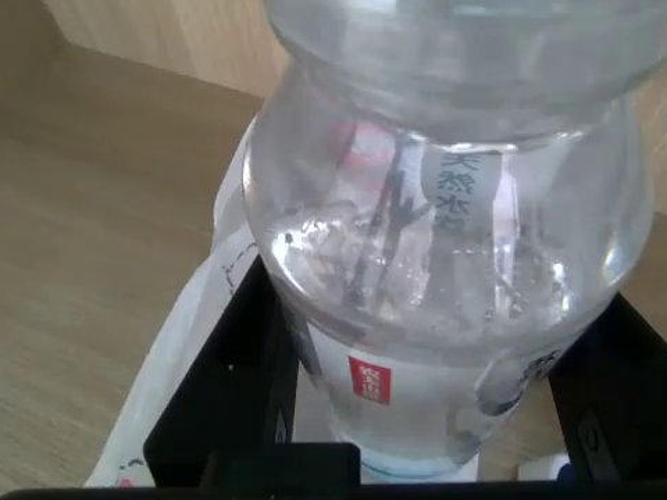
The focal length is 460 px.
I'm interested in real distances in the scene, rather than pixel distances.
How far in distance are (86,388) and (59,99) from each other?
33.8cm

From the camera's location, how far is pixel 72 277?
405mm

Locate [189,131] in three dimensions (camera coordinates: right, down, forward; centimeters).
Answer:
(-15.2, -12.7, 49.9)

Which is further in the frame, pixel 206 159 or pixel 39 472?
pixel 206 159

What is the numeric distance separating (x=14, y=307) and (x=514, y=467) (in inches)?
16.03

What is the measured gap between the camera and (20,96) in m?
0.526

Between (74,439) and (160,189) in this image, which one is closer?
(74,439)

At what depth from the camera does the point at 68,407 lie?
0.349 meters

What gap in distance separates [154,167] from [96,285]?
0.441ft

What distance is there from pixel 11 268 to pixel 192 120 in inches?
8.68

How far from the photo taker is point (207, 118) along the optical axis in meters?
0.505

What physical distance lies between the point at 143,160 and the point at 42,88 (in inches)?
6.72

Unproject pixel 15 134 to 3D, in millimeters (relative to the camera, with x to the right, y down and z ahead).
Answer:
(-324, -119, 494)

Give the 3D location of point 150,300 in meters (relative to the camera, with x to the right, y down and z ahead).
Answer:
(-0.151, 0.042, 0.394)

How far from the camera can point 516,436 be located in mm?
324

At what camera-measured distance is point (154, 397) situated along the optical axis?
0.280 meters

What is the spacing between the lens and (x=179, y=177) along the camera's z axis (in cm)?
46.5

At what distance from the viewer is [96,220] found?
437 millimetres

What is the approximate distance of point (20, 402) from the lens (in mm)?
351

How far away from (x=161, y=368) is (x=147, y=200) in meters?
0.213
